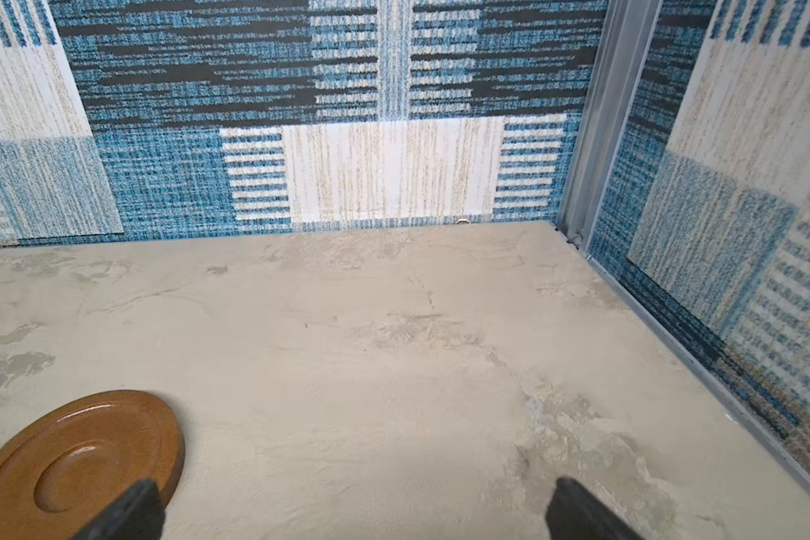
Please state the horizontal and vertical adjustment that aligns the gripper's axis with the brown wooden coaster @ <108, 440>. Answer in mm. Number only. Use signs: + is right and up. -151, -101
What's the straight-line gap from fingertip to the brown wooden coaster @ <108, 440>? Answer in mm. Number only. 213
